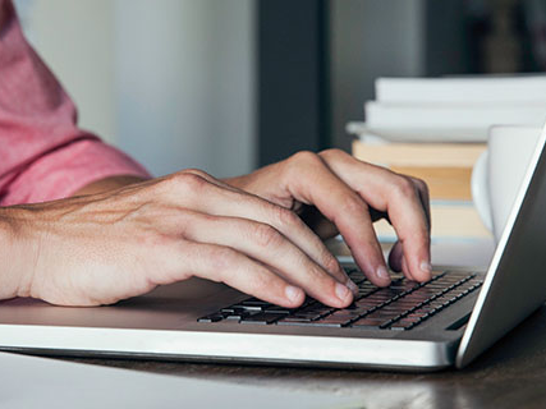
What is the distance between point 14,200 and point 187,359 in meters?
0.82

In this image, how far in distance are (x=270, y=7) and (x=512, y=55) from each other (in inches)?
98.1

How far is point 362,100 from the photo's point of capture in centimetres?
273

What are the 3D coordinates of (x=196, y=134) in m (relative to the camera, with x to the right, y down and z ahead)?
(-0.23, -0.21, 3.23)

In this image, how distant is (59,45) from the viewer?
3.19 meters

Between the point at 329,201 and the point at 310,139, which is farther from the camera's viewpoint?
the point at 310,139

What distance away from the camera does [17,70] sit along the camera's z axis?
4.44 feet

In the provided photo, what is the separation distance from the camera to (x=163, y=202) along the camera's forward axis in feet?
2.38

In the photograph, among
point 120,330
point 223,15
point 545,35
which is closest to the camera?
point 120,330

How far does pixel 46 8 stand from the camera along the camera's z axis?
3.15 meters

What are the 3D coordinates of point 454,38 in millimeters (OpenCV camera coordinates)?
(604, -552, 3669)

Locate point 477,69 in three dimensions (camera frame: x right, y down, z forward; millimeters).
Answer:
(860, -569, 4644)

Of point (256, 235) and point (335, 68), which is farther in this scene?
point (335, 68)

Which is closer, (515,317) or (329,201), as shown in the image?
(515,317)

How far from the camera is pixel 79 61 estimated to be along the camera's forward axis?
3.24 meters

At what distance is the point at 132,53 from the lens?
321 cm

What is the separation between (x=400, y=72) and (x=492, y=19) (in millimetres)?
2150

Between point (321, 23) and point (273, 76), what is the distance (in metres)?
0.17

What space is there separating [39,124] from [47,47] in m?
1.89

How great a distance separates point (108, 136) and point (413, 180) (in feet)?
8.33

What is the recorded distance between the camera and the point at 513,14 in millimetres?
5040

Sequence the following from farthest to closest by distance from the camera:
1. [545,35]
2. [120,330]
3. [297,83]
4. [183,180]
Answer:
[545,35], [297,83], [183,180], [120,330]

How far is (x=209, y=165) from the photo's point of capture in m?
3.25
